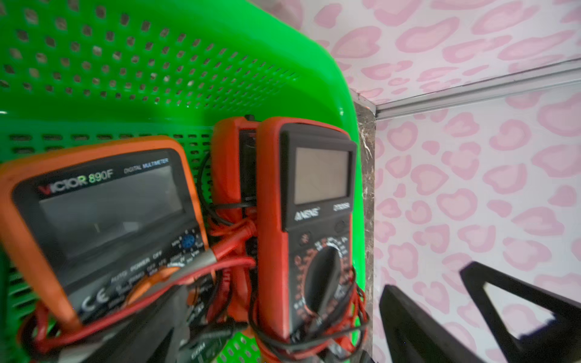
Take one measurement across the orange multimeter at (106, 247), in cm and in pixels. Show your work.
Actual size ≈ 7.2 cm
Endpoints: (81, 147), (121, 305)
Apparent size = √((121 - 81)² + (305 - 147)²) = 163 px
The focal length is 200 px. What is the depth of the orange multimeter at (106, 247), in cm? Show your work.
Depth = focal length × actual size / apparent size = 200 × 7.2 / 163 = 8.8 cm
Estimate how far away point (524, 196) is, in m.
0.40
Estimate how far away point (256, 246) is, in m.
0.14
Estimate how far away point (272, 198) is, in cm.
11.2
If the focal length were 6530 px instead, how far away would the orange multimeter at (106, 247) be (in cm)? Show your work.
Depth = focal length × actual size / apparent size = 6530 × 7.2 / 163 = 288.4 cm
